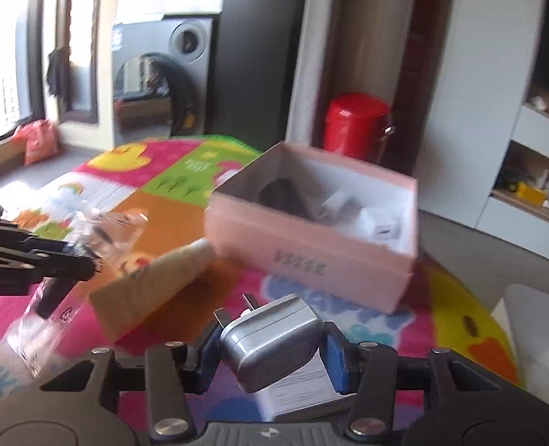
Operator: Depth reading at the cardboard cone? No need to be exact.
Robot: 0.26 metres
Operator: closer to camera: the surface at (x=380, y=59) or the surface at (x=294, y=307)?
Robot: the surface at (x=294, y=307)
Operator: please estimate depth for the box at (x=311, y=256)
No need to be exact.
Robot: 0.29 metres
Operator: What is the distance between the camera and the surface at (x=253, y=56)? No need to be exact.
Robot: 1.21 metres
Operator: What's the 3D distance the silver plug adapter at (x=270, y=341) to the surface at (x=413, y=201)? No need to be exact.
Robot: 0.32 metres
